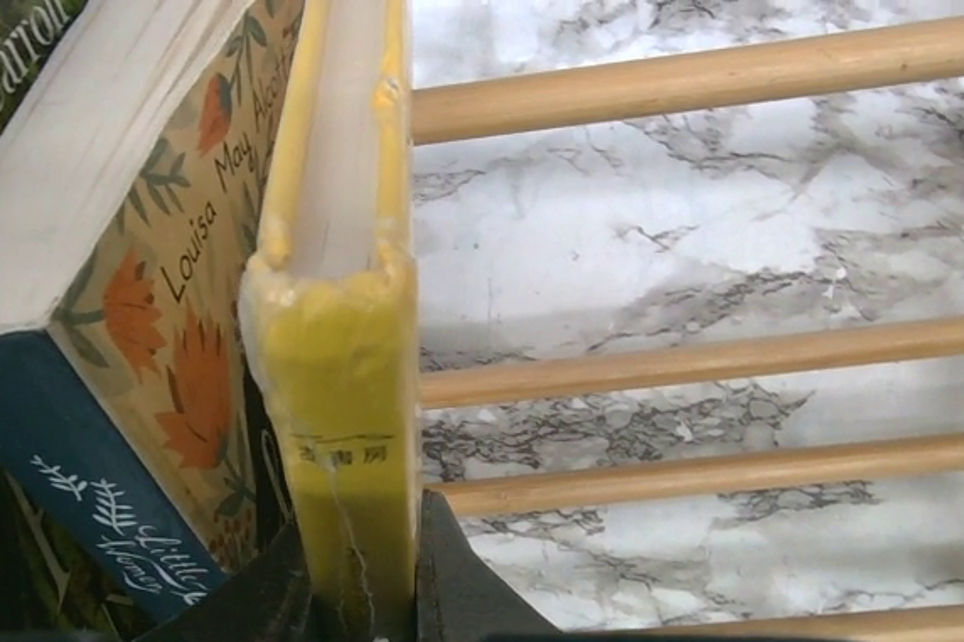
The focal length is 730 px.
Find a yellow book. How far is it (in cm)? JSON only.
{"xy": [331, 277], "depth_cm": 6.4}
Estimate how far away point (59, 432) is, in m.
0.105
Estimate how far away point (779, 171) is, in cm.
31.3
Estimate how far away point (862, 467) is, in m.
0.283
